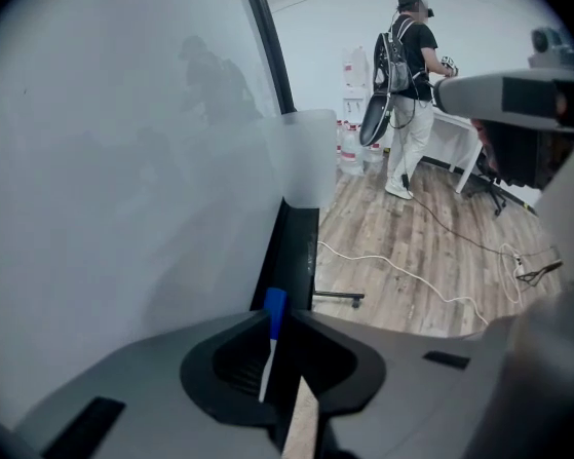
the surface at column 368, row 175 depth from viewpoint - 157.3 cm
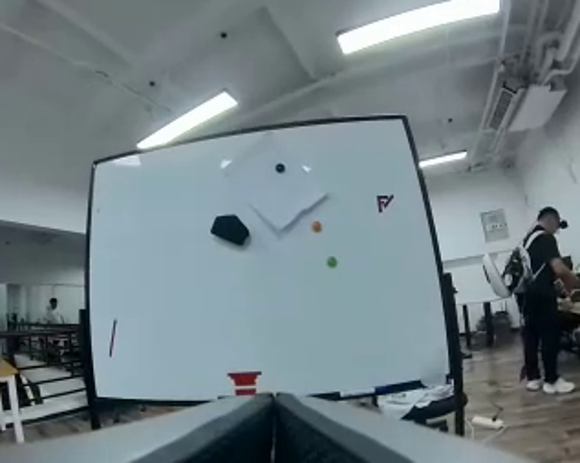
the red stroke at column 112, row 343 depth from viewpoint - 77.5 cm
